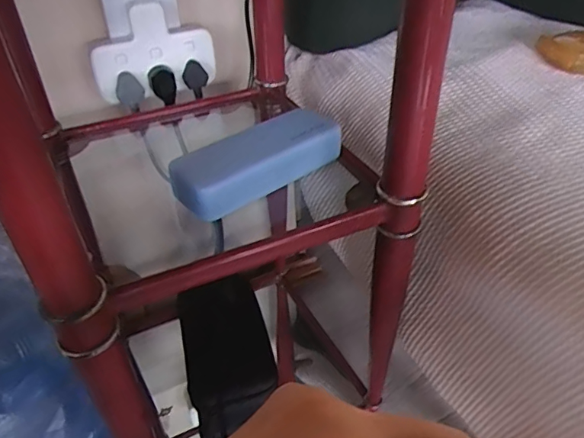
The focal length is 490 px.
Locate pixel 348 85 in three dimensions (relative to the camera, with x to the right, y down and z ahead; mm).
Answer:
(73, -170, 628)

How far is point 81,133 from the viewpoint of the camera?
1.857 feet

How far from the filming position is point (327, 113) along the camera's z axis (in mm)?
634

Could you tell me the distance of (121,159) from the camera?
66.1 cm

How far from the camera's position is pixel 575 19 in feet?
2.40

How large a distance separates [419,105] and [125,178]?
464 mm

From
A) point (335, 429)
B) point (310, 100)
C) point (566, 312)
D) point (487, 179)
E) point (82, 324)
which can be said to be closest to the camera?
point (335, 429)

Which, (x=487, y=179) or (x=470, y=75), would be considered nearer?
(x=487, y=179)

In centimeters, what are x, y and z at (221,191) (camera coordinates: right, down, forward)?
(-5.9, -2.3, 40.9)

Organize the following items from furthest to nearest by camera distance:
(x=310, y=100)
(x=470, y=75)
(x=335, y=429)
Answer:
(x=310, y=100)
(x=470, y=75)
(x=335, y=429)

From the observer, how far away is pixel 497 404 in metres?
0.49

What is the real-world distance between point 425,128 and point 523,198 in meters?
0.14

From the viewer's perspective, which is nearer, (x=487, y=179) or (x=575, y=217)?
(x=575, y=217)

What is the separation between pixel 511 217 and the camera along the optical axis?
17.56 inches

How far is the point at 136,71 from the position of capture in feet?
2.02

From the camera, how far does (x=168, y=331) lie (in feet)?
2.98

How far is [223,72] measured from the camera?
0.67 metres

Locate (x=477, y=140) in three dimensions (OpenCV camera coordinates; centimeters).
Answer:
(19.2, -8.1, 50.8)

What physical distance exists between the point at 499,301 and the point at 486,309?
2.2 cm

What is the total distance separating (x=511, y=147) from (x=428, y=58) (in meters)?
0.19

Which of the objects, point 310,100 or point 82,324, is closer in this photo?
point 82,324

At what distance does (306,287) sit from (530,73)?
52.2cm

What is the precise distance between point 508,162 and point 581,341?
17.7cm
